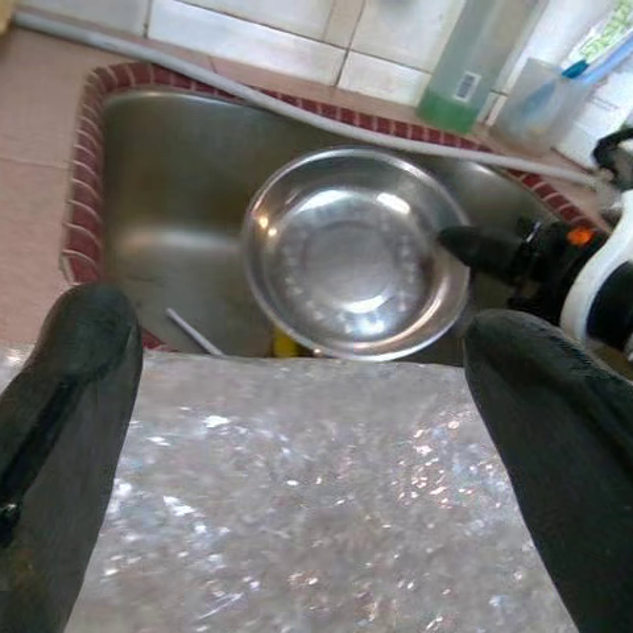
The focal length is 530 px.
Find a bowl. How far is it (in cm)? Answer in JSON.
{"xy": [350, 271], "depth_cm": 35.9}
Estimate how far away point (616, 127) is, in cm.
55.8
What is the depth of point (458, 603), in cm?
13.7
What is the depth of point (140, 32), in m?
0.458
